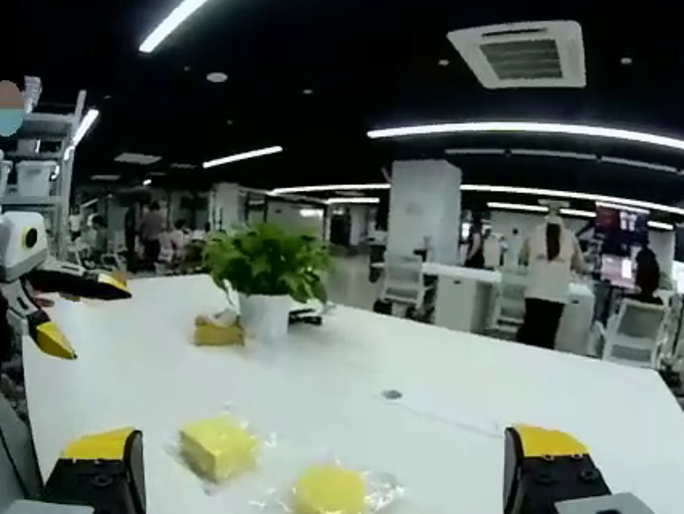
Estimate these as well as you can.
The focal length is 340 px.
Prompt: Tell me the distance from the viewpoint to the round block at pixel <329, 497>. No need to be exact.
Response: 29 cm

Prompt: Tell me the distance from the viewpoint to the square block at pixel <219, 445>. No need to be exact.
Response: 35 cm

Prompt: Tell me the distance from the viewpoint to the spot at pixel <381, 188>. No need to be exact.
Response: 581 cm

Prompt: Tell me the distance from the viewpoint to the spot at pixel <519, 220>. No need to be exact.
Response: 573 cm

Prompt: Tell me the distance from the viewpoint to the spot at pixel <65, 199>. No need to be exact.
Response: 166 cm

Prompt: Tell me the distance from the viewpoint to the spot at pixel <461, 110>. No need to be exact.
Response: 353 cm

